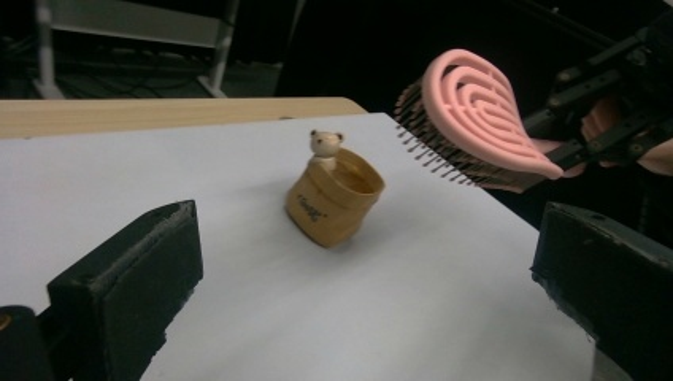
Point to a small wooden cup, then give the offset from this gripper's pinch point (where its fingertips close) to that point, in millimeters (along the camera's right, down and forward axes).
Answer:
(335, 196), offset (-10, -2, 206)

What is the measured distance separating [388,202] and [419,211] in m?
0.052

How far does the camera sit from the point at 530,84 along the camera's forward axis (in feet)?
3.834

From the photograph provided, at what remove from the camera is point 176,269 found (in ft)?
0.251

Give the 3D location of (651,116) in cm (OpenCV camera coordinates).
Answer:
(20.6, -4.8, 22.4)

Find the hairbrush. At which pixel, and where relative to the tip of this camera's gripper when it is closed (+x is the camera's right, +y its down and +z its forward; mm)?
[476, 123], offset (62, -42, 62)

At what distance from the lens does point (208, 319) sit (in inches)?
9.79

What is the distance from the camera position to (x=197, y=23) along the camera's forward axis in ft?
5.457

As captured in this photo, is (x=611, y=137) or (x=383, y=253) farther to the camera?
(x=383, y=253)

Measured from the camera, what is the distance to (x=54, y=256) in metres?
0.238

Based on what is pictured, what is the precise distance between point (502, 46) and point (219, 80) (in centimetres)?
142.4

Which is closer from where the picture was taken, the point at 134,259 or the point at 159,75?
the point at 134,259

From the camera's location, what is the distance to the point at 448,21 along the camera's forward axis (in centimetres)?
127.7

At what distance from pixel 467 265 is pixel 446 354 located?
151mm

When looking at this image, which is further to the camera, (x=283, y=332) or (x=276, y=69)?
(x=276, y=69)

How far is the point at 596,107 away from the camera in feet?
0.879

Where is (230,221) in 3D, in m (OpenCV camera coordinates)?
(-0.102, 0.030, 0.331)

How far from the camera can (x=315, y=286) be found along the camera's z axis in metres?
0.313

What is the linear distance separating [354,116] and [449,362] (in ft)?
1.544
